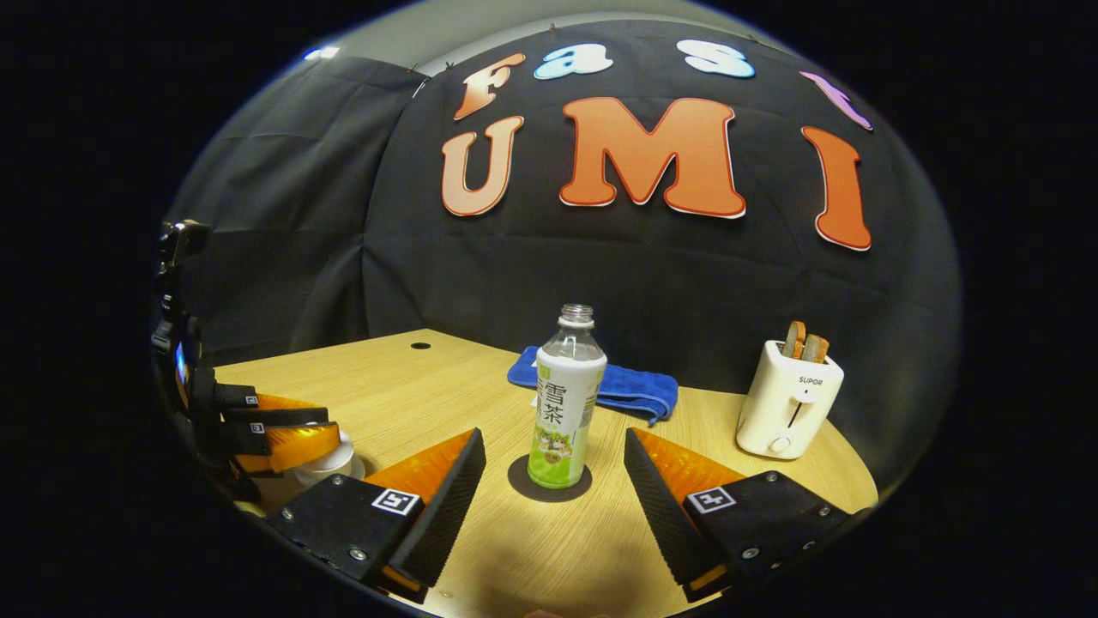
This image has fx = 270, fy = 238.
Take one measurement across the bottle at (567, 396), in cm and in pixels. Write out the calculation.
Real span ≈ 4.6 cm
Edges: (537, 390), (595, 403)
Apparent span = √((595 − 537)² + (403 − 390)²) = 59 px
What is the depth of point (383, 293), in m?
0.773
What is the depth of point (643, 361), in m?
0.496
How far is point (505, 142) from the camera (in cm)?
50.9
